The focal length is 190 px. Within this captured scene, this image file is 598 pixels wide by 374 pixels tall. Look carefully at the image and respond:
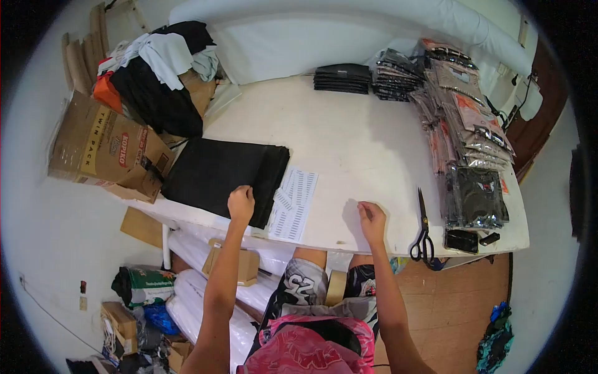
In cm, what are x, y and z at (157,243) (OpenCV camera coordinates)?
(-117.3, 43.5, 132.0)

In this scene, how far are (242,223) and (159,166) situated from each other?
53.0cm

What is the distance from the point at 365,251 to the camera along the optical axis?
19.87 inches

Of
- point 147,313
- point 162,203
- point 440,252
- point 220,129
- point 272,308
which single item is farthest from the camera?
point 147,313

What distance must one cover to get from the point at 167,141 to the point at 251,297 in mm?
1049

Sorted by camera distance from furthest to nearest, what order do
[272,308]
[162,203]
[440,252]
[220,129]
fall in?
[220,129], [162,203], [272,308], [440,252]

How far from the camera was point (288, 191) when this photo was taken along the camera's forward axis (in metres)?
0.621

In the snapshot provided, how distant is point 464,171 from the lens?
392mm

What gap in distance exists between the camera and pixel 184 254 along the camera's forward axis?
4.198 ft

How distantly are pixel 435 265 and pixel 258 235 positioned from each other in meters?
1.280

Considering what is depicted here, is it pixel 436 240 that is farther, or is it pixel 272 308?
pixel 272 308

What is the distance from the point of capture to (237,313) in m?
1.074

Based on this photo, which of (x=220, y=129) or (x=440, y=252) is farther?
(x=220, y=129)

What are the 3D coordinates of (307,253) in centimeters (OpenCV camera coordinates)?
(5.0, 19.0, 59.4)

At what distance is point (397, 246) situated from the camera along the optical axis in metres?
0.484

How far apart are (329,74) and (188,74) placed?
667 mm

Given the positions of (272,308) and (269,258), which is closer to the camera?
(272,308)

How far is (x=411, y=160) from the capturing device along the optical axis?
606mm

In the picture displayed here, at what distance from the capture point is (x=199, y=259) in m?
1.229

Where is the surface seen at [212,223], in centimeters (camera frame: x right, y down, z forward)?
(-26.8, 9.9, 59.9)

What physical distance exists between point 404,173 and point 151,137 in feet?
3.252

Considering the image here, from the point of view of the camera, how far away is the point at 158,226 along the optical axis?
1331mm

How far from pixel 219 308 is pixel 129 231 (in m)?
1.308
